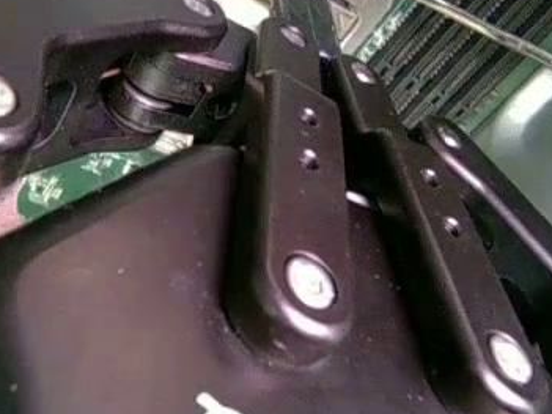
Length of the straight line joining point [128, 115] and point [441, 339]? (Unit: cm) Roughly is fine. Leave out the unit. 6
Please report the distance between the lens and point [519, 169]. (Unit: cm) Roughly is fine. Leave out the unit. 19
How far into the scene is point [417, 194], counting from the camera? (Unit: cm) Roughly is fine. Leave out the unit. 9
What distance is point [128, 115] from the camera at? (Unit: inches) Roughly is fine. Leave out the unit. 4
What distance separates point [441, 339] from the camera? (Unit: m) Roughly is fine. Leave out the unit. 0.07
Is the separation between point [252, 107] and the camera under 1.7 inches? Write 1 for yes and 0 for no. 0
